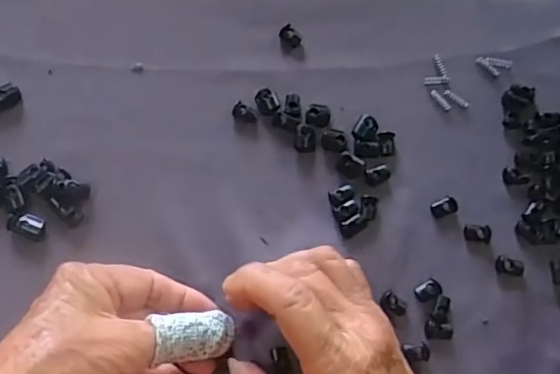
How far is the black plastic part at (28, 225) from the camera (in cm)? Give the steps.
Endpoints: (7, 219), (45, 231)
Physical size ≈ 2.3 cm
Size in pixels = √((45 − 7)² + (231 − 219)²) = 40 px
Focal length ≈ 550 px
Depth = focal length × physical size ÷ size in pixels = 550 × 2.3 ÷ 40 = 31.6 cm
